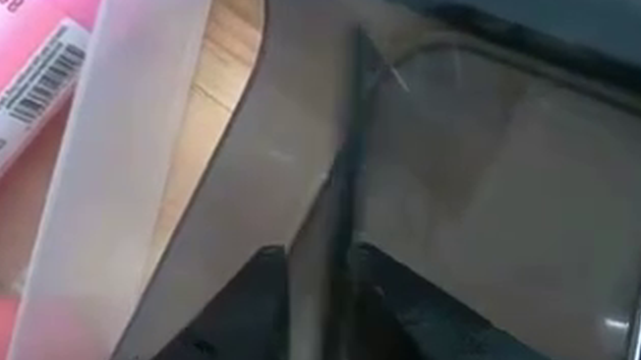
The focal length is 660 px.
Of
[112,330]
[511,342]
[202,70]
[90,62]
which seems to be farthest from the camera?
[202,70]

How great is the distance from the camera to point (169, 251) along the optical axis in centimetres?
19.5

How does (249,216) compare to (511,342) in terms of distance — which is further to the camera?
(249,216)

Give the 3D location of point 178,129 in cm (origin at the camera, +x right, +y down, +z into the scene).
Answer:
(-4.4, -1.6, 20.3)

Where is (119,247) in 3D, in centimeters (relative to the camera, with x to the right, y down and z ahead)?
(-5.6, 1.9, 18.1)

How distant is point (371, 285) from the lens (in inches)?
3.51

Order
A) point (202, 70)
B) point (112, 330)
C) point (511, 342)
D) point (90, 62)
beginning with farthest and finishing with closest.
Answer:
1. point (202, 70)
2. point (112, 330)
3. point (90, 62)
4. point (511, 342)

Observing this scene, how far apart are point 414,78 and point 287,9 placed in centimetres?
3.9

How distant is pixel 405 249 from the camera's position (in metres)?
0.178

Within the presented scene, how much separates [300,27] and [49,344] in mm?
105

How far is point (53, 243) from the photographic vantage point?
0.499 ft

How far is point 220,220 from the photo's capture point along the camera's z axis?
0.192 m

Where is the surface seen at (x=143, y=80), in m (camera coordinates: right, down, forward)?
(-0.049, -0.027, 0.179)

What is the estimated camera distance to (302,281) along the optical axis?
0.602 ft

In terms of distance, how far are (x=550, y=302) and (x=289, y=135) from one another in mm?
80

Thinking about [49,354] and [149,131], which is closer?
[49,354]

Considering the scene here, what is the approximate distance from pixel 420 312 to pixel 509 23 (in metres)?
0.104

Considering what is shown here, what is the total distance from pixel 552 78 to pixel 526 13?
2.5cm

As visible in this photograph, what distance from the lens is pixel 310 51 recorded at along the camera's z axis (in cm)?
18.6

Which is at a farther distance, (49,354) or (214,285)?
(214,285)

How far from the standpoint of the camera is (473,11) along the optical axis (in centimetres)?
16.6

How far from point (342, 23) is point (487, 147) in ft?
0.168

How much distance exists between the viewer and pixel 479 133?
0.587 ft
